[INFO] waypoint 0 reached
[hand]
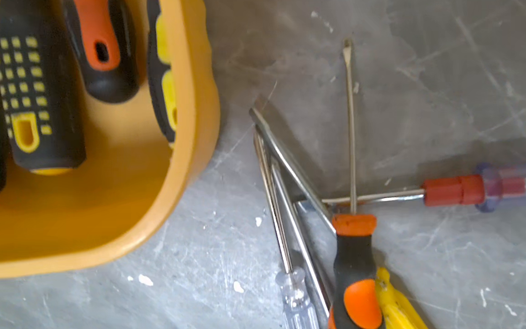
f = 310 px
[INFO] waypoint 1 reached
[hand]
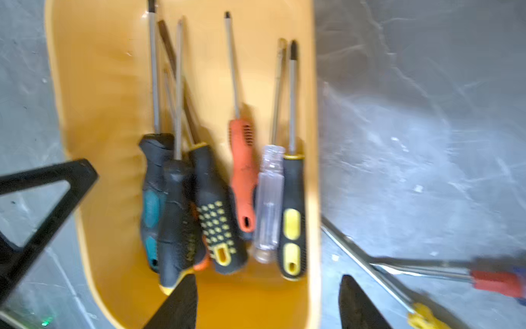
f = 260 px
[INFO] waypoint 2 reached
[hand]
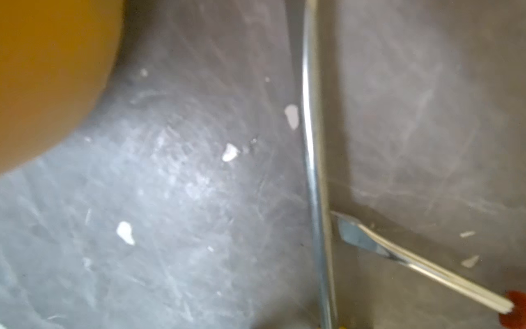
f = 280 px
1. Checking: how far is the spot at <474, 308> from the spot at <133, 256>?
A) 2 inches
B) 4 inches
B
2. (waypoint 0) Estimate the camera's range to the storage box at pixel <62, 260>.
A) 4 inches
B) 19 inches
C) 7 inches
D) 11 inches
A
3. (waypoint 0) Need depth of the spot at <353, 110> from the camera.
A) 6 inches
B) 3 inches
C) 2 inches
A
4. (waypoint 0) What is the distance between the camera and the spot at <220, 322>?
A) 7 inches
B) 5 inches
A
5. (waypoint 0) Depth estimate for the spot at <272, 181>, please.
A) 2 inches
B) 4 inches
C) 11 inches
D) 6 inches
D
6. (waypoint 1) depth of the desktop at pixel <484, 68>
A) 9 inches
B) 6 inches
B
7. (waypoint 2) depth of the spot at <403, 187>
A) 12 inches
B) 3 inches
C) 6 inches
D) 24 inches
B
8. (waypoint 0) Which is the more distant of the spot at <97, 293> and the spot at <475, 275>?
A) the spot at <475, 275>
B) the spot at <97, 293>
B
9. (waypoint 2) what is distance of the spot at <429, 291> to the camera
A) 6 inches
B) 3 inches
B
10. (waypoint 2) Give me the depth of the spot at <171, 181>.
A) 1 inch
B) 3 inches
B
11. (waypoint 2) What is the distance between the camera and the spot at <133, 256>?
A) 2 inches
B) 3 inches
B
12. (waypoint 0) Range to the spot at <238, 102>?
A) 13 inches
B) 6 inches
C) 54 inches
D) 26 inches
B
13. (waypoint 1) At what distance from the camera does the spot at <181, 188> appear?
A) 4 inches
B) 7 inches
B
